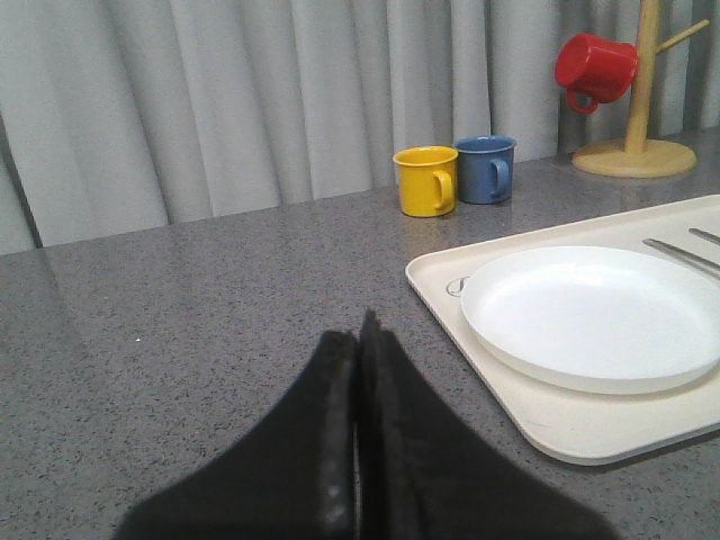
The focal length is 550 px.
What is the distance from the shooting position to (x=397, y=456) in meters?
0.071

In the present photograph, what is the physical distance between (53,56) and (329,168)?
0.344 metres

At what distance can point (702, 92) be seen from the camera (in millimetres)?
863

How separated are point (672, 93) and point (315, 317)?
26.91 inches

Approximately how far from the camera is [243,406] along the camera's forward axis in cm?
37.8

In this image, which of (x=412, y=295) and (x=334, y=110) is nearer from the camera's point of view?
(x=412, y=295)

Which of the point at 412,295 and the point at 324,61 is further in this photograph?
the point at 324,61

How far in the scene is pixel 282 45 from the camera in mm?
689

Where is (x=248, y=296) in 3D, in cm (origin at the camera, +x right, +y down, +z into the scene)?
(-10.8, 4.9, 52.6)

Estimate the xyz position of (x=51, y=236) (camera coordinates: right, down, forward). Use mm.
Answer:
(-388, -10, 696)

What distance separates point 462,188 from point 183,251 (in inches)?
13.69

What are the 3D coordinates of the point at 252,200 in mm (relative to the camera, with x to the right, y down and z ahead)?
(-146, -60, 742)

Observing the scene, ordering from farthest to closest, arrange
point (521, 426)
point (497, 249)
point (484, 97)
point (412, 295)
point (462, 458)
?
point (484, 97) > point (497, 249) > point (412, 295) > point (521, 426) > point (462, 458)

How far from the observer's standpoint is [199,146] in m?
0.699

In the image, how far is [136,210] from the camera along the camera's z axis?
2.318 feet

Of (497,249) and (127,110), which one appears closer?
(497,249)

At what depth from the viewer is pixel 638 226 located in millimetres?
580

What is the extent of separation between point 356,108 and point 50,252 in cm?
42.5

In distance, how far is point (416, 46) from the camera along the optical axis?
71.8 centimetres

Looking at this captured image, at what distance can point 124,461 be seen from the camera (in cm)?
34.3

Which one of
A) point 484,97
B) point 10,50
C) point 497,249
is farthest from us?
point 484,97

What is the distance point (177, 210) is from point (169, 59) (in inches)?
7.54

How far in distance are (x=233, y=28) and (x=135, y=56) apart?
0.391 ft
